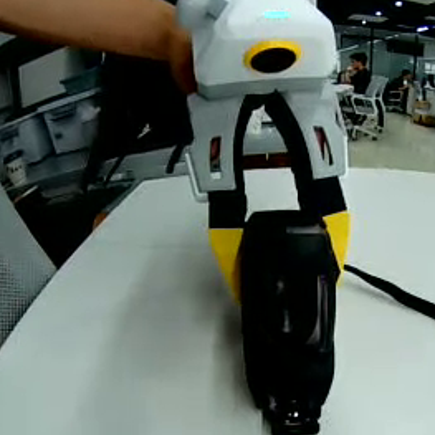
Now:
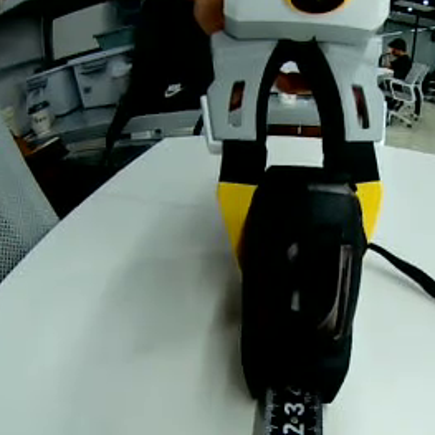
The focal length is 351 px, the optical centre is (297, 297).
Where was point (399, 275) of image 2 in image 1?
[371, 289]
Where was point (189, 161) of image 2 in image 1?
[170, 204]
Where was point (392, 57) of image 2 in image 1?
[352, 71]
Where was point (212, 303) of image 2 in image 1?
[212, 331]
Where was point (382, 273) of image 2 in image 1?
[356, 289]
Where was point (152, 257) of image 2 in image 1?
[150, 296]
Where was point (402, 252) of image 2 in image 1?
[372, 268]
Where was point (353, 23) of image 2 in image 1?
[307, 74]
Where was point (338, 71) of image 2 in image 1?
[299, 115]
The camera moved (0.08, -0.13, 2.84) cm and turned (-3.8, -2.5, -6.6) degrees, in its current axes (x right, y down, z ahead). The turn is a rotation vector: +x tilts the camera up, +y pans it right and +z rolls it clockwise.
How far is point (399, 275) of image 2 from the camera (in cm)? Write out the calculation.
In image 1: (371, 289)
Lens distortion: small
Without the rotation = (371, 289) rotated by (3.8, 2.5, 6.6) degrees = (389, 275)
Shift in x = 389 - 399 = -10 px
Pixels from centre = 389 - 297 = 92 px
Depth = (focal length × move right - pixels from centre × move ahead) / shift = (351 × 0.08 - 92 × 2.84) / (-10) = (28.08 - 261.28) / (-10) = -233.2 / (-10) = 23.3 cm
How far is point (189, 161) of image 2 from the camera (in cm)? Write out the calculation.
In image 1: (170, 204)
Lens distortion: too large to triangulate
Depth ≈ 38.5 cm
